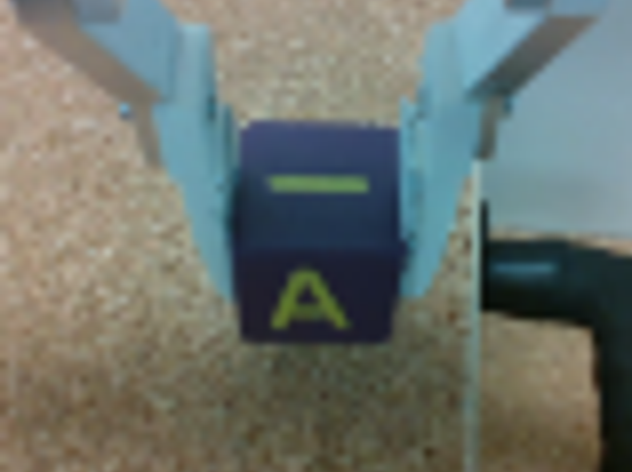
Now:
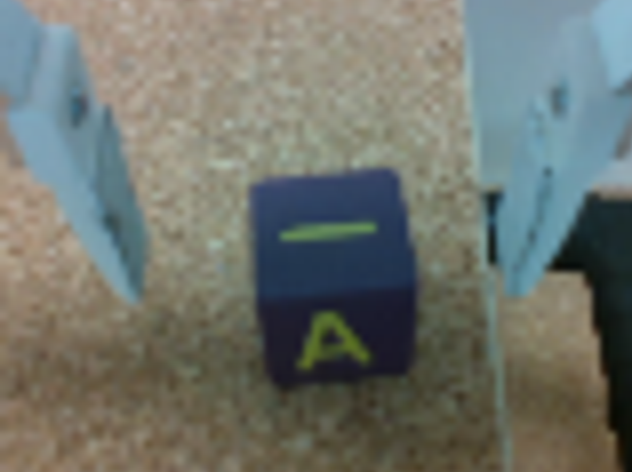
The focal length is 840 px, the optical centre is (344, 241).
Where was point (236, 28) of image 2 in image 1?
[253, 65]
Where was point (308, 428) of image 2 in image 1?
[274, 469]
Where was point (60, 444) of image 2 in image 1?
[30, 469]
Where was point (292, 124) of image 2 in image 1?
hidden
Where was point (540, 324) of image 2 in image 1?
[558, 372]
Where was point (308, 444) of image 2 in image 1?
out of view
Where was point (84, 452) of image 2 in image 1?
out of view
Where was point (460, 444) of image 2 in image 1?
out of view
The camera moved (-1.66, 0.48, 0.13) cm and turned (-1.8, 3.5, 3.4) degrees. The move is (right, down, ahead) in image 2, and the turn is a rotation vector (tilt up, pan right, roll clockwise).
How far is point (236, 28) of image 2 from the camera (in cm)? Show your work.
In image 1: (253, 65)
Lens distortion: small
Without the rotation = (253, 65) rotated by (1.8, -3.5, -3.4) degrees = (189, 43)
Parallax in x = 189 - 236 = -47 px
Pixels from centre = 189 - 344 = -155 px
Depth = (focal length * move right - pixels from centre * move ahead) / parallax = (840 * (-1.66) - (-155) * 0.13) / (-47) = (-1394.4 - (-20.15)) / (-47) = -1374.25 / (-47) = 29.2 cm
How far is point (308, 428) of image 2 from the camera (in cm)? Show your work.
In image 1: (274, 469)
Lens distortion: small
Without the rotation = (274, 469) rotated by (1.8, -3.5, -3.4) degrees = (236, 448)
Parallax in x = 236 - 308 = -72 px
Pixels from centre = 236 - 344 = -108 px
Depth = (focal length * move right - pixels from centre * move ahead) / parallax = (840 * (-1.66) - (-108) * 0.13) / (-72) = (-1394.4 - (-14.04)) / (-72) = -1380.36 / (-72) = 19.2 cm
